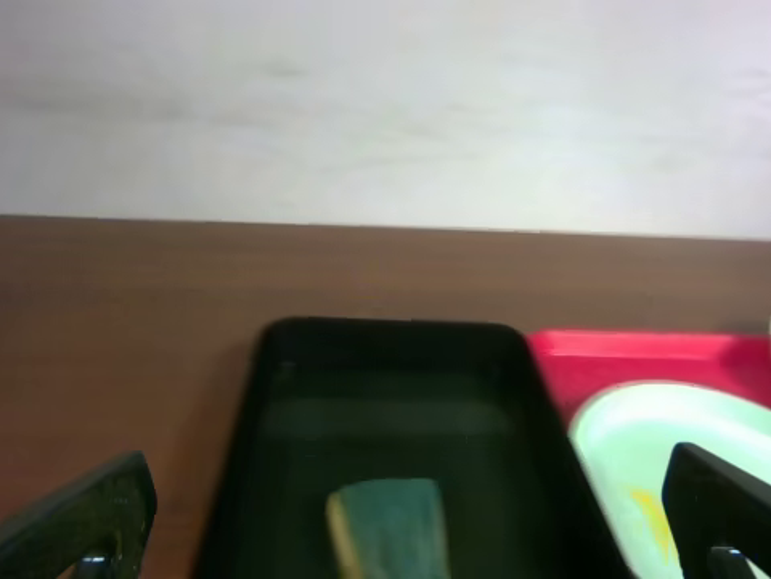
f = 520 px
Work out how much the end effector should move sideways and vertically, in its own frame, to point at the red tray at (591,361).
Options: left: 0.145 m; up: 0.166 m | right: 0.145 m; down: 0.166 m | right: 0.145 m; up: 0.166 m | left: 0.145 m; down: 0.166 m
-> right: 0.145 m; down: 0.166 m
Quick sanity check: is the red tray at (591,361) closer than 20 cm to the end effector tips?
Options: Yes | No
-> No
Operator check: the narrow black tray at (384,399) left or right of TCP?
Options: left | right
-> left
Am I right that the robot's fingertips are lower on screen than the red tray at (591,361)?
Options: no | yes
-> yes
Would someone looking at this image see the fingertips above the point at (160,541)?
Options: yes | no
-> yes
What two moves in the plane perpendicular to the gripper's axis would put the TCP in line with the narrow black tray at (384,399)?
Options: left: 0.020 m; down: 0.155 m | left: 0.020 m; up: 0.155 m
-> left: 0.020 m; down: 0.155 m
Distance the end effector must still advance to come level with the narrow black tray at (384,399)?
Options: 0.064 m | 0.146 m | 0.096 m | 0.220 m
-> 0.220 m
